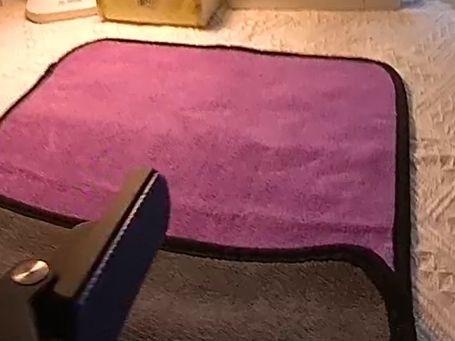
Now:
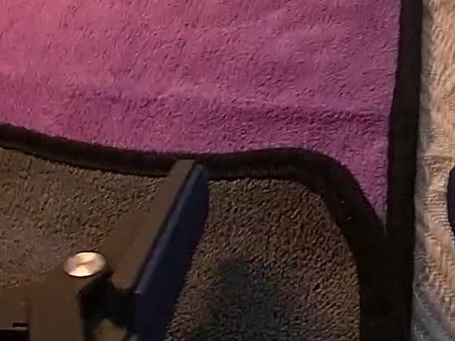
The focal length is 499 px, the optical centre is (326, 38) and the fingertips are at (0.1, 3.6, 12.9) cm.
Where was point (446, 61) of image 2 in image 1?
[426, 196]
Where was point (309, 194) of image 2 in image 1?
[353, 267]
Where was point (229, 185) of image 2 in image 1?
[301, 265]
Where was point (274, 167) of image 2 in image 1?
[329, 254]
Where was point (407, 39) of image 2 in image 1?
[401, 182]
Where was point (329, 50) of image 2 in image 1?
[352, 189]
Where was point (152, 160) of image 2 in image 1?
[246, 253]
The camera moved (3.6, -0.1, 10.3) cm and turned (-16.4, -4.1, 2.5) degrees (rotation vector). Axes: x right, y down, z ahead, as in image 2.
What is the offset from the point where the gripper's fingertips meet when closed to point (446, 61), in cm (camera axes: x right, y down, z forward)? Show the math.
In image 1: (426, 196)
Lens distortion: too large to triangulate
Depth by eye: about 18.4 cm
Right of the camera = (x - centre x) * depth / focal length = (446 - 326) * 18.4 / 499 = 4.4 cm
Down from the camera = (y - centre y) * depth / focal length = (61 - 38) * 18.4 / 499 = 0.8 cm
From the fingertips = (right, down, depth) - fingertips = (4.4, 0.8, 18.4) - (0.1, 3.6, 12.9) = (4.3, -2.8, 5.5) cm
Between the fingers? no
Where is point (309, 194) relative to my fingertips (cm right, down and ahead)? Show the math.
In image 1: (353, 267)
Lens distortion: too large to triangulate
Depth by eye: about 12.8 cm
Right of the camera = (x - centre x) * depth / focal length = (309 - 326) * 12.8 / 499 = -0.4 cm
Down from the camera = (y - centre y) * depth / focal length = (194 - 38) * 12.8 / 499 = 4.0 cm
From the fingertips = (right, down, depth) - fingertips = (-0.4, 4.0, 12.8) - (0.1, 3.6, 12.9) = (-0.5, 0.4, -0.1) cm
Between the fingers? yes
